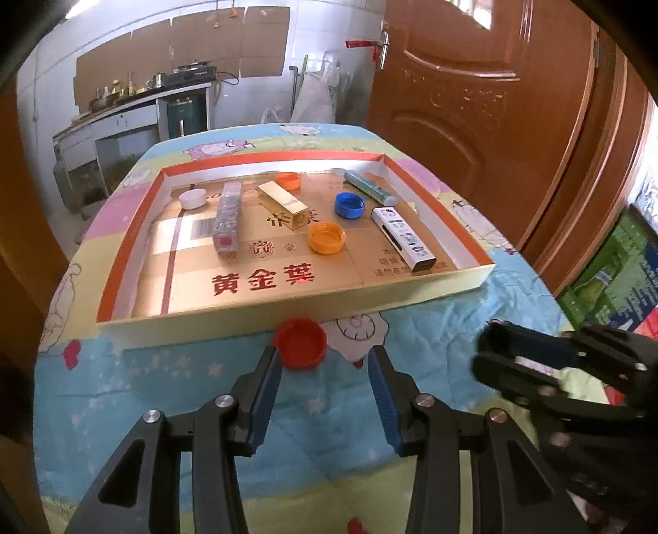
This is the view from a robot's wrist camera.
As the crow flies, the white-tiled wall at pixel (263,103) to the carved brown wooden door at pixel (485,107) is 168.7 centimeters.
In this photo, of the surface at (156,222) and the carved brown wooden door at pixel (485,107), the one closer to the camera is the surface at (156,222).
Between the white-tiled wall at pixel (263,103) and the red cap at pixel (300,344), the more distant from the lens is the white-tiled wall.
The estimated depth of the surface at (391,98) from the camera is 73.4 centimeters.
